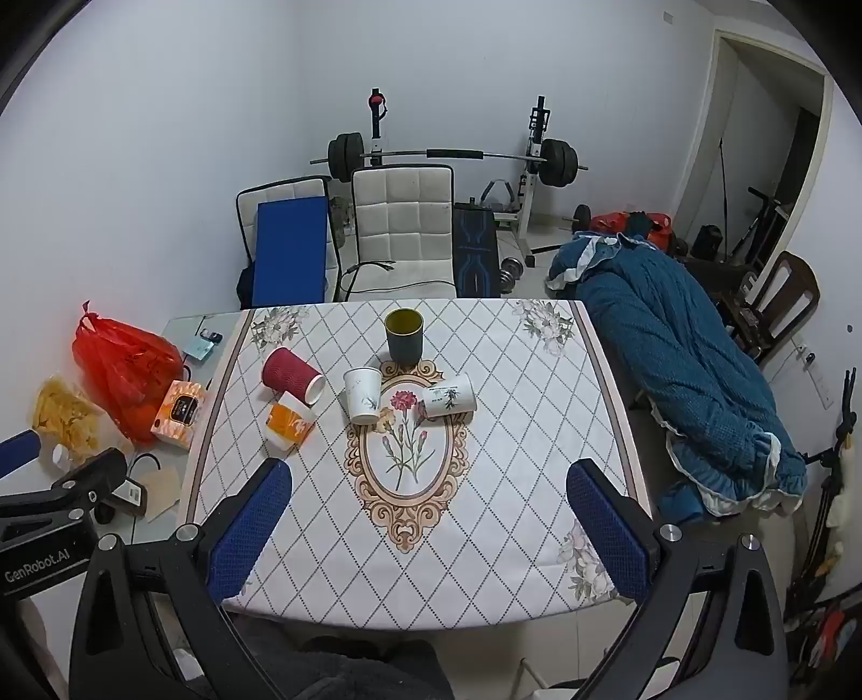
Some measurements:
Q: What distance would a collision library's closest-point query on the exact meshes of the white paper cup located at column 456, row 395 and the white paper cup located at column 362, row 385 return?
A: 7.5 cm
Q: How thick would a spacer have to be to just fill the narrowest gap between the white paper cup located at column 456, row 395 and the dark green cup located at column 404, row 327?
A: 8.9 cm
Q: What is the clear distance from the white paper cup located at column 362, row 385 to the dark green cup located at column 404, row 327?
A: 5.4 cm
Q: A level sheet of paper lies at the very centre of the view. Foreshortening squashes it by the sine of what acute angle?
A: 51 degrees
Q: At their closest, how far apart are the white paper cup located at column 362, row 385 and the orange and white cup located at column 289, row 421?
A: 6.2 cm
